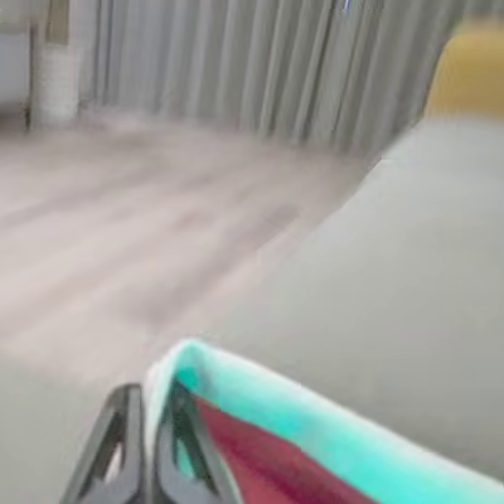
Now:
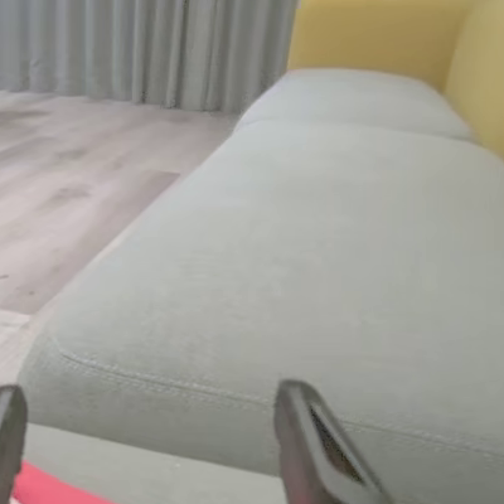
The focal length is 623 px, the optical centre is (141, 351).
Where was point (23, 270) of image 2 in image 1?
[149, 287]
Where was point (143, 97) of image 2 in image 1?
[270, 131]
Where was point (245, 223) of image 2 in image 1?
[396, 266]
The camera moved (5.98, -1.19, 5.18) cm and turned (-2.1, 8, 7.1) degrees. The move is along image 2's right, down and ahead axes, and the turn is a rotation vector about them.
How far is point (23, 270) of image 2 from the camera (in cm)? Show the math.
In image 1: (149, 287)
Lens distortion: small
Without the rotation = (149, 287) rotated by (2.1, -8, -7.1) degrees = (52, 268)
Disparity in x = 52 - 23 = 29 px
Pixels from centre = 52 - 141 = -89 px
Depth = (focal length * move right - pixels from centre * move ahead) / disparity = (623 * 5.98 - (-89) * 5.18) / 29 = (3725.54 - (-461.02)) / 29 = 4186.56 / 29 = 144.4 cm
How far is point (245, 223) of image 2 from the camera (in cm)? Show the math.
In image 1: (396, 266)
Lens distortion: small
Without the rotation = (396, 266) rotated by (2.1, -8, -7.1) degrees = (288, 222)
Disparity in x = 288 - 245 = 43 px
Pixels from centre = 288 - 141 = 147 px
Depth = (focal length * move right - pixels from centre * move ahead) / disparity = (623 * 5.98 - 147 * 5.18) / 43 = (3725.54 - 761.46) / 43 = 2964.08 / 43 = 68.9 cm
